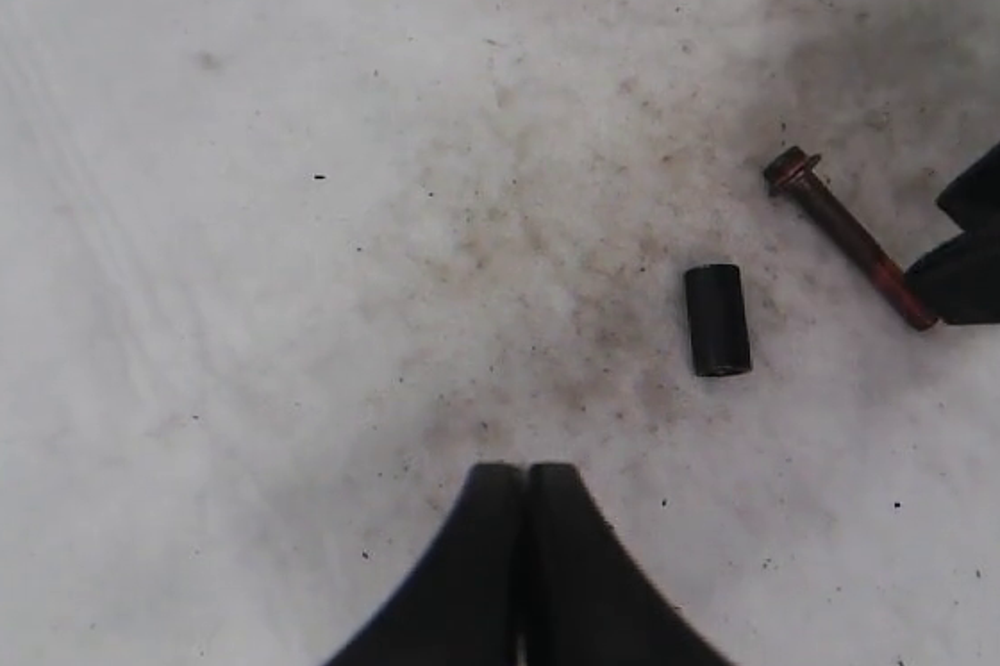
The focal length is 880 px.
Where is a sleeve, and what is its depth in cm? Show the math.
Pixel: (716, 318)
Opposite edges: (710, 266), (723, 375)
Apparent size = √((723 - 710)² + (375 - 266)²) = 110 px
Actual size ≈ 3.5 cm
Depth = focal length · actual size / apparent size = 880 · 3.5 / 110 = 28.0 cm
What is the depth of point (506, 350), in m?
0.280
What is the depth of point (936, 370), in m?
0.294
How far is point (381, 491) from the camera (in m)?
0.265
